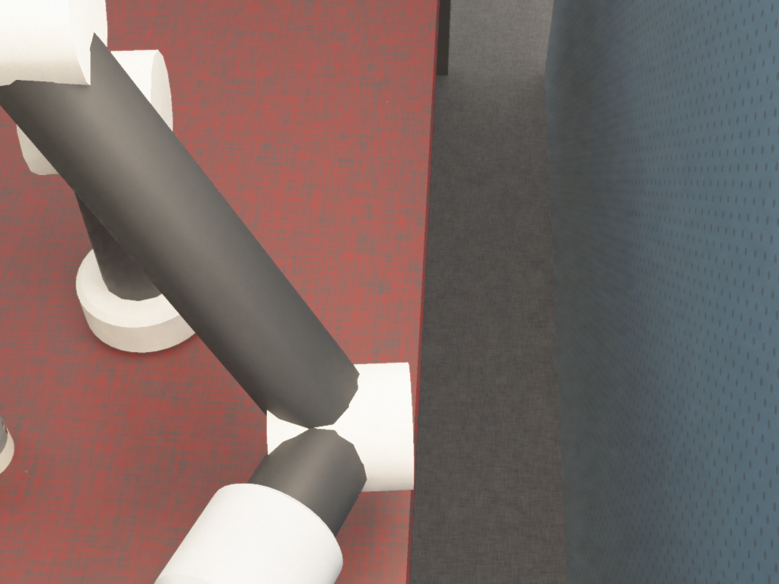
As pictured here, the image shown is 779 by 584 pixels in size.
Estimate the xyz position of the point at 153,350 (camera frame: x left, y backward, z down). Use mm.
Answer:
(155, -731, 38)

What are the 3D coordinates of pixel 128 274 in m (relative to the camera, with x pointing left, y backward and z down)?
(0.163, -0.699, -0.011)

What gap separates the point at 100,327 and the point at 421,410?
91.8cm

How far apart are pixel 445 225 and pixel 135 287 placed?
1.149 m

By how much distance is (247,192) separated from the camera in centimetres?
82.8

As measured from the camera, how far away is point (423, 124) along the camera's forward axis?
87.3 cm

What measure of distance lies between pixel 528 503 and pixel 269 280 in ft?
3.438

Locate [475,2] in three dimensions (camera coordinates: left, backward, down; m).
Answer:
(-0.168, -2.198, -0.570)

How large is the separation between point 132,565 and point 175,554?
0.487 ft

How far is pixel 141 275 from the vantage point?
702 mm

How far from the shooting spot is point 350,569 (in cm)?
63.9

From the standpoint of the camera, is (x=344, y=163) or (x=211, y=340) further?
(x=344, y=163)

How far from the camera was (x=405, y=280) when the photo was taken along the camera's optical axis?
2.537ft

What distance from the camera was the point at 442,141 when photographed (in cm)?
195.1

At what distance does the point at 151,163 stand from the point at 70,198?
1.208 feet

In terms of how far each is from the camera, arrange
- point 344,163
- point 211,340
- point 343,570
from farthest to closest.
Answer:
point 344,163, point 343,570, point 211,340

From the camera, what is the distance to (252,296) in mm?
520

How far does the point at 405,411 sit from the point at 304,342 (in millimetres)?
63

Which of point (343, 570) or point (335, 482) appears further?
point (343, 570)

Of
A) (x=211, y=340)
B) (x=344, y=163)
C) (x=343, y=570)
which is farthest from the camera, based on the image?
(x=344, y=163)

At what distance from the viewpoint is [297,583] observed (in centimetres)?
49.6

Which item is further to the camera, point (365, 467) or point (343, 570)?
point (343, 570)

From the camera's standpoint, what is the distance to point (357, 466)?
1.818ft
